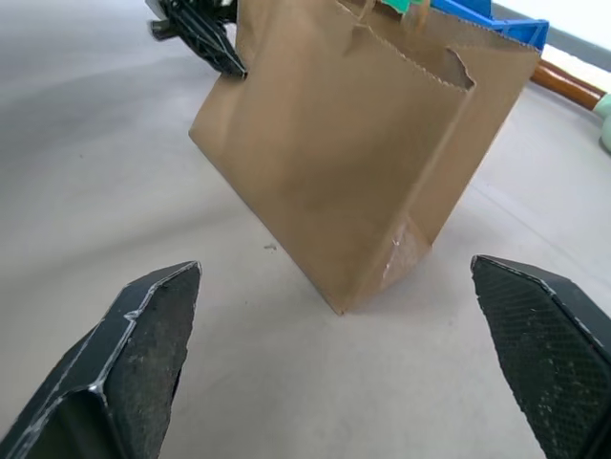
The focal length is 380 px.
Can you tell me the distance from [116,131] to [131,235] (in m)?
0.109

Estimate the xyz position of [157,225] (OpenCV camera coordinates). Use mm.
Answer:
(-88, -3, 229)

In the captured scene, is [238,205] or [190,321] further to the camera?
[238,205]

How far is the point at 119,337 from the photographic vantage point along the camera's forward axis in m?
0.063

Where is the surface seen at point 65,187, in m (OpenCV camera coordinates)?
(-0.149, -0.027, 0.235)

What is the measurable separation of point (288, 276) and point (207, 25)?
0.190 m

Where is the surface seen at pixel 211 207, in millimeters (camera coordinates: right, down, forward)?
(-59, -15, 248)

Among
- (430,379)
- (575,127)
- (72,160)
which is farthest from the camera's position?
(575,127)

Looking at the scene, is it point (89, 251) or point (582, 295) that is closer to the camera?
point (582, 295)

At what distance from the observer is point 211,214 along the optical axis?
0.243 m

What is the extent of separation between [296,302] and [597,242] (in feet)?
0.856

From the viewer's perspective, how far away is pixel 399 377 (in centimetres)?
18.4

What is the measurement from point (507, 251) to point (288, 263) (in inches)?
6.60

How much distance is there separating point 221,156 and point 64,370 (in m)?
0.222

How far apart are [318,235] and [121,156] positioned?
15.8 centimetres

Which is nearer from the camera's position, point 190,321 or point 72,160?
point 190,321

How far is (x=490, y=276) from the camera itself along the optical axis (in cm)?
9.3

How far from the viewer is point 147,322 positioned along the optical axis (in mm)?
70

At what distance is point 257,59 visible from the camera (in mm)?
237

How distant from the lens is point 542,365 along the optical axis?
0.237 ft

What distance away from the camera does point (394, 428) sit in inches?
6.53

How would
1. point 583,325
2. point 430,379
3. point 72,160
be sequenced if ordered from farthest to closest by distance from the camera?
point 72,160 → point 430,379 → point 583,325

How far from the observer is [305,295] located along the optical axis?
211mm
